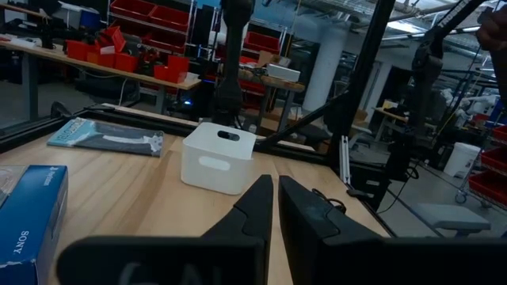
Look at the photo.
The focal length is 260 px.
How far are the gripper fingertips from the white bin @ 217,157? Give it in centimetres. Format: JSON -> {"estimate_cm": 40.8}
